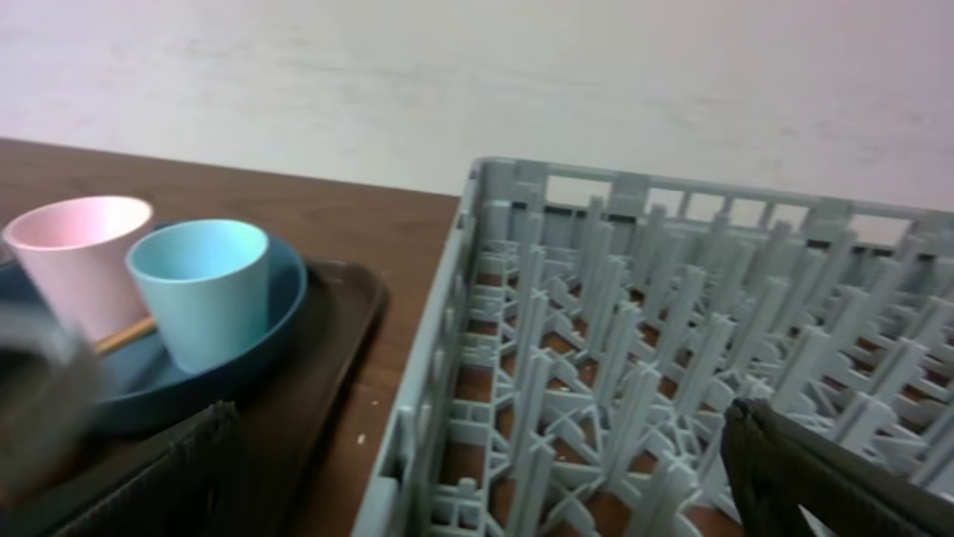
> Going by the picture, should the pink cup be shifted left or right to make it more off-centre?
left
> If the gripper slid straight sideways into the pink cup, which side of the pink cup, as the camera sees it, would not take the hit, left or right?
left
